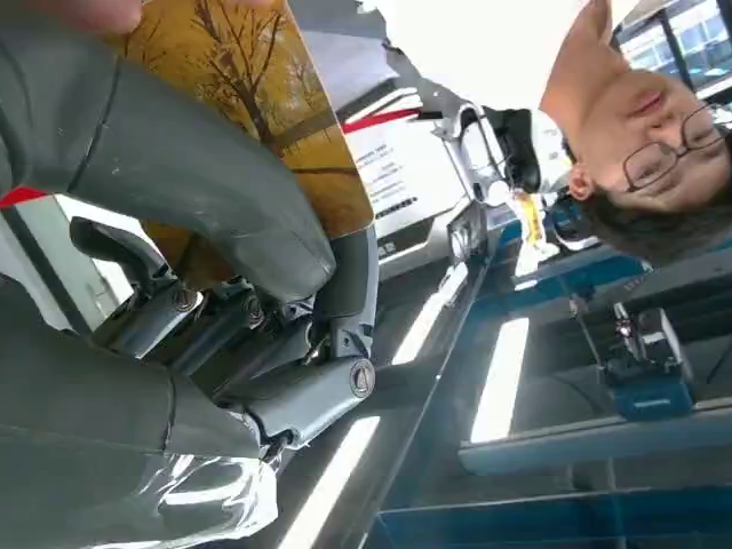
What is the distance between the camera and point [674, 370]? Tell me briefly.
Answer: About 1.96 m.
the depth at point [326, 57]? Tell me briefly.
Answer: Estimated at 3.98 m.
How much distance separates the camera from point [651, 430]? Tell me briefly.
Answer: Its depth is about 2.14 m.
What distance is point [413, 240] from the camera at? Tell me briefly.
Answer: The depth is 5.92 m.
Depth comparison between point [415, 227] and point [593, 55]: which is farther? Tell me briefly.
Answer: Point [415, 227] is the farther one.
